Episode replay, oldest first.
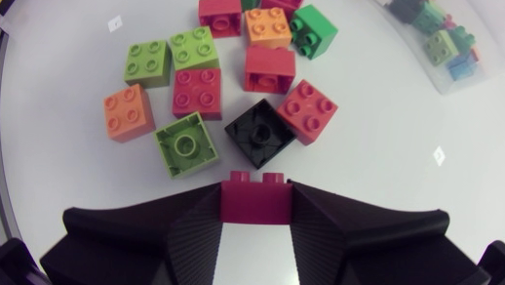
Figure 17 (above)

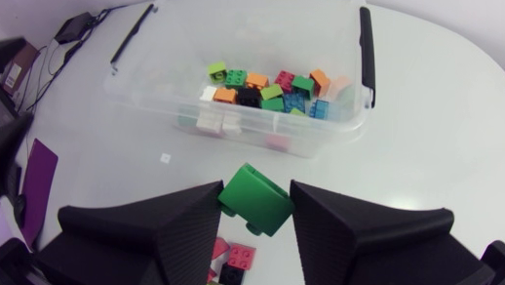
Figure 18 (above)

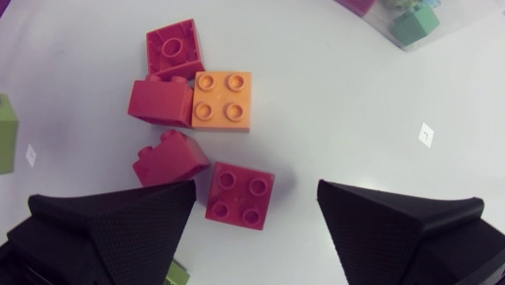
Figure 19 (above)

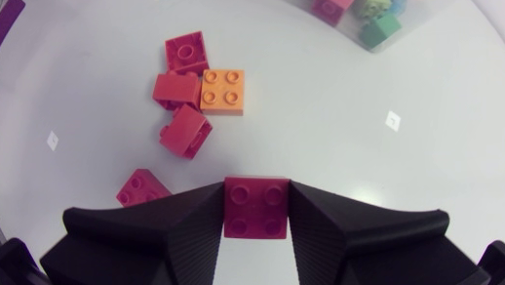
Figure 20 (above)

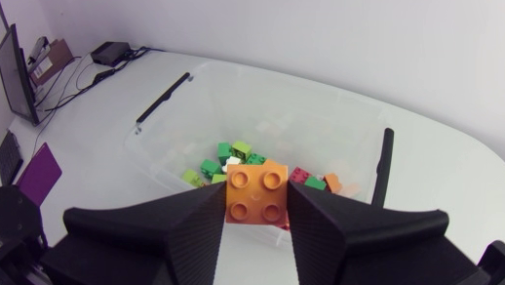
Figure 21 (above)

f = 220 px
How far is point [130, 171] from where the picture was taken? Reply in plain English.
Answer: The depth is 42.8 cm.
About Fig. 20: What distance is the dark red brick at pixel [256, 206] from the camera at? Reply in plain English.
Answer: The dark red brick at pixel [256, 206] sits about 9.6 cm away.
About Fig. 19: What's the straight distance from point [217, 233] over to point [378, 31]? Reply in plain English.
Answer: Close to 19.1 cm.
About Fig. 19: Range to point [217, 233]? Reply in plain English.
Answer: Depth: 12.9 cm.
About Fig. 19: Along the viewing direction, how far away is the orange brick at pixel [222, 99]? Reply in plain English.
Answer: 11.5 cm from the camera.
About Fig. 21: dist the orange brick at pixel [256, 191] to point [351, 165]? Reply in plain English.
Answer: Around 24.9 cm, point to point.
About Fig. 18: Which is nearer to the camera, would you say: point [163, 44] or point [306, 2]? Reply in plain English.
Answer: Point [306, 2] is closer to the camera.
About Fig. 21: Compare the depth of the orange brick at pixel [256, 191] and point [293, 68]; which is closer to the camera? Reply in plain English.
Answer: Should be the orange brick at pixel [256, 191].
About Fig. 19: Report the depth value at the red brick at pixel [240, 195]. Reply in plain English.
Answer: 11.2 cm or so.
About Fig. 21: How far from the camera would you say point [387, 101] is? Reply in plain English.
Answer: I'd say 48.7 cm.
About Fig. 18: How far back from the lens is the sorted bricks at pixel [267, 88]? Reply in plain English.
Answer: It's 33.5 cm away.
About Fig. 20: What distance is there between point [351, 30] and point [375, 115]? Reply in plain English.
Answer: Approximately 8.4 cm.
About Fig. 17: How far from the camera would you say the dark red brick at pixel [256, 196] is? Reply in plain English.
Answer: That's 9.4 cm.
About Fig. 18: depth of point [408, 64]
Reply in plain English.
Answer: Close to 33.8 cm.
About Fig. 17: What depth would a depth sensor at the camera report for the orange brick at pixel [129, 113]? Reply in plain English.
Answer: Close to 13.2 cm.
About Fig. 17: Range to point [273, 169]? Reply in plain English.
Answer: The camera is 15.1 cm from point [273, 169].
